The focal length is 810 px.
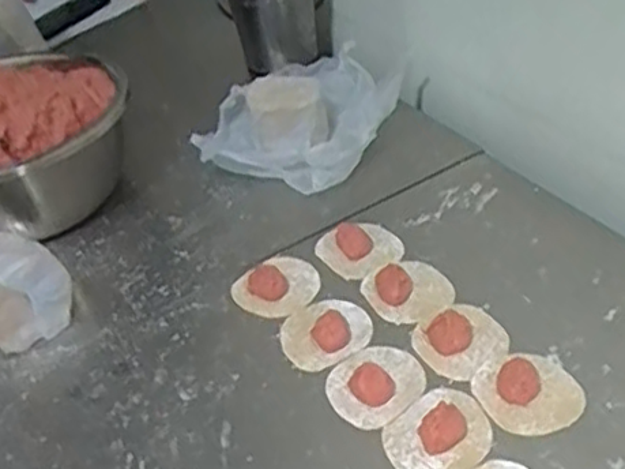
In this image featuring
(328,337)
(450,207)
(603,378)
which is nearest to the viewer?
(603,378)

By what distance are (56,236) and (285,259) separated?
275 millimetres

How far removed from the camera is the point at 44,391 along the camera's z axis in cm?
73.3

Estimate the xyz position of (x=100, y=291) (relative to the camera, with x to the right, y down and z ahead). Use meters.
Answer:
(-0.213, 0.057, 0.822)

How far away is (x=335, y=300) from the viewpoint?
0.756m

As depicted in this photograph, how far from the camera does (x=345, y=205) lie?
89.3 centimetres

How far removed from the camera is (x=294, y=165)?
3.023ft

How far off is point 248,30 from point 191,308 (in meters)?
0.421

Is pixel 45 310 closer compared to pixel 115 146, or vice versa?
pixel 45 310

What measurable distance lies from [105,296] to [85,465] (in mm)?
201

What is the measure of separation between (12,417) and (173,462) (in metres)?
0.169

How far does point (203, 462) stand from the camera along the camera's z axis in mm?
648

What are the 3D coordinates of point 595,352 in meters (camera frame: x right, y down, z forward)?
(0.238, 0.099, 0.675)

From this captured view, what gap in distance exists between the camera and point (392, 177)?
2.981 ft

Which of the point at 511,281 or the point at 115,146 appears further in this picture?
the point at 115,146

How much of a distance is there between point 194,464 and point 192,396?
6.8cm

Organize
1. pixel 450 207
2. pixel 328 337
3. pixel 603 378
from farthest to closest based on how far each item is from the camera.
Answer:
pixel 450 207, pixel 328 337, pixel 603 378

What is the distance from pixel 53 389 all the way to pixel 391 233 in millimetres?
351

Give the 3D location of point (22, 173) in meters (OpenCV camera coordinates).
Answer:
(-0.290, -0.061, 0.823)

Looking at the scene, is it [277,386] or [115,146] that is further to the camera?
[115,146]

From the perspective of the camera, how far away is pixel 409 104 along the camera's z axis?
3.325ft

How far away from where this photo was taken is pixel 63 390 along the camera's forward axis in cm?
72.8

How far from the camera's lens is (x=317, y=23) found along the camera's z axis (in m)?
1.100
